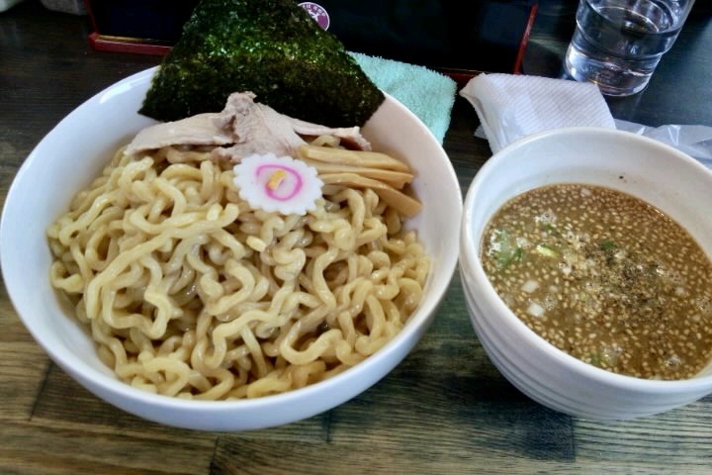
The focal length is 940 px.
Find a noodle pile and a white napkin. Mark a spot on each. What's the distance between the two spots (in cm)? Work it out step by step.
Noodle pile: at (228, 277), depth ≈ 43.7 cm
White napkin: at (532, 106), depth ≈ 58.2 cm
Offset across the image ≈ 19.1 cm
Depth offset = 58.2 - 43.7 = 14.5 cm
Total distance = √(offset across the image² + depth offset²) = √(19.1² + 14.5²) = 24.0 cm
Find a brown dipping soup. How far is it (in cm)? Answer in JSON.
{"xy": [606, 280], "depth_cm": 43.3}
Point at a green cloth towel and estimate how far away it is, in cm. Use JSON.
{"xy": [413, 89], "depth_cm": 58.6}
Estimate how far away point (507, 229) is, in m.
0.447
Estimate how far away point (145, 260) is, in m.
0.423
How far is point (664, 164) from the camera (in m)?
0.456
